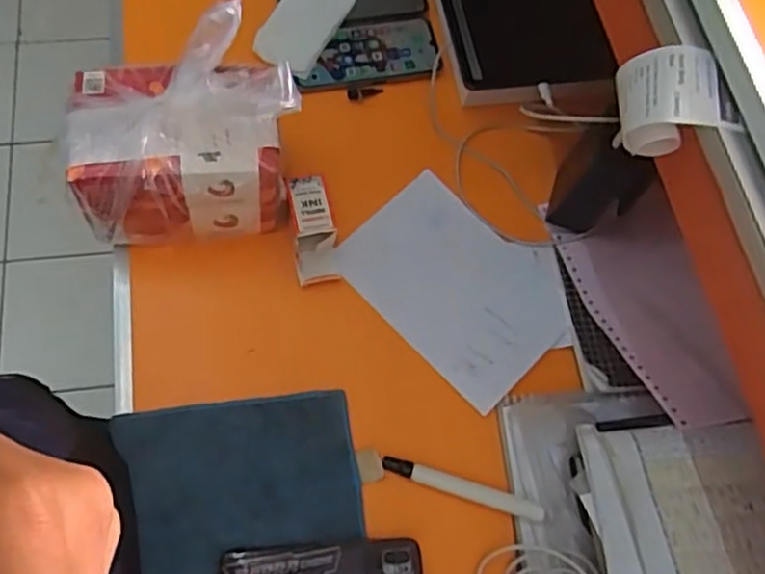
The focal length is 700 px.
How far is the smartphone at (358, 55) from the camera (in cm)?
78.4
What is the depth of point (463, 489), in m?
0.593
